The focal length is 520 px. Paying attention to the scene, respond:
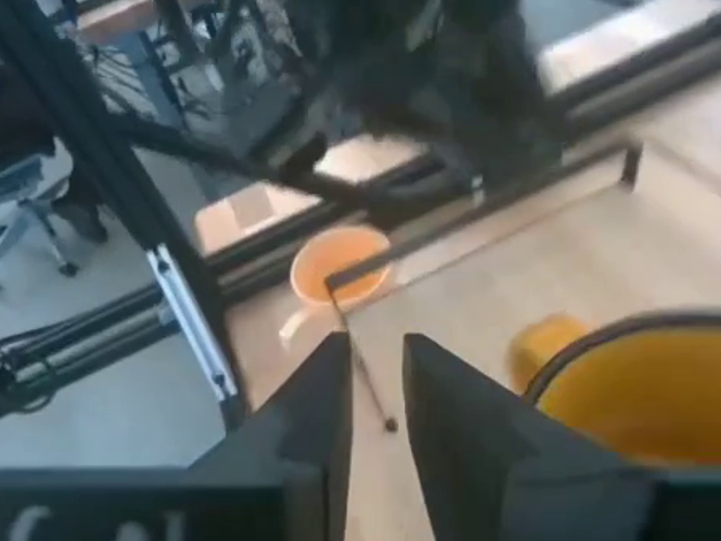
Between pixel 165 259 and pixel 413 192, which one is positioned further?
pixel 413 192

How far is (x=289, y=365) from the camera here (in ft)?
1.63

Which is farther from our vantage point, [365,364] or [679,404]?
[365,364]

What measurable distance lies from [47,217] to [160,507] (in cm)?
278.4

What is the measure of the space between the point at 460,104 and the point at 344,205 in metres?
0.38

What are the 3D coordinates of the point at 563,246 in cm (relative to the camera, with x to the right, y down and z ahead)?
(19.4, -2.3, 51.4)

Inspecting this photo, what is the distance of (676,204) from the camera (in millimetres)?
516

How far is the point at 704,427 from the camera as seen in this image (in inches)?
7.60

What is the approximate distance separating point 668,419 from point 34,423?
183.3 cm

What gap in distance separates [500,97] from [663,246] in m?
0.34

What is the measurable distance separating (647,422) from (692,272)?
0.32 meters

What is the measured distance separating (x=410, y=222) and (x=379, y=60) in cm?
37.1

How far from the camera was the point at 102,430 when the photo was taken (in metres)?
1.51

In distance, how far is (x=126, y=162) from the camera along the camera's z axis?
422mm

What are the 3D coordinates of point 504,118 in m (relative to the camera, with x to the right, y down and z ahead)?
(0.060, -0.064, 0.227)

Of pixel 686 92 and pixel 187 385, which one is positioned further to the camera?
pixel 187 385

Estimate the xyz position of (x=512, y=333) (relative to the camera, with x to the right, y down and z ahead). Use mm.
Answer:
(131, 55, 464)

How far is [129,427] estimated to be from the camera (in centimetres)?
149.0

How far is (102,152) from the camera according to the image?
407mm

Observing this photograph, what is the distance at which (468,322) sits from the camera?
1.582ft

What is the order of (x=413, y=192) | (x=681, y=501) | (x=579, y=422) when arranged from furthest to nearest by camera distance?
1. (x=413, y=192)
2. (x=579, y=422)
3. (x=681, y=501)

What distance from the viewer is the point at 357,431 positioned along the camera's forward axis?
17.17 inches

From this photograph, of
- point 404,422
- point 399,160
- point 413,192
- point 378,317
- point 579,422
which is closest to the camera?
point 579,422
